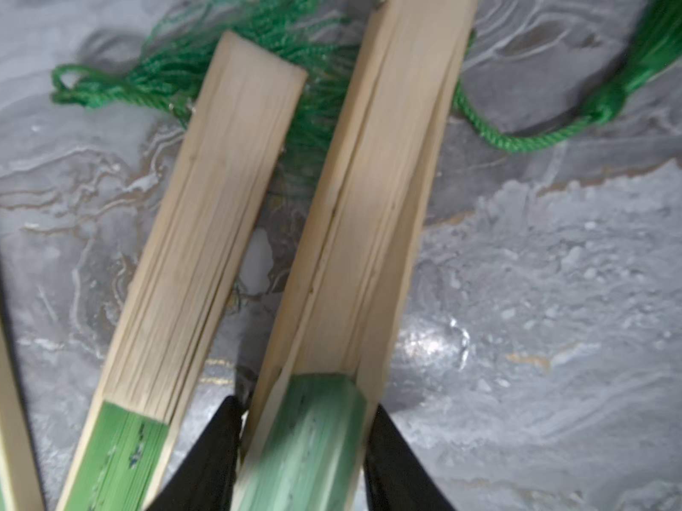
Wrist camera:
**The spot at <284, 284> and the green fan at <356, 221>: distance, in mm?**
About 30 millimetres.

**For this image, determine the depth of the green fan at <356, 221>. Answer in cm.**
About 7.2 centimetres.

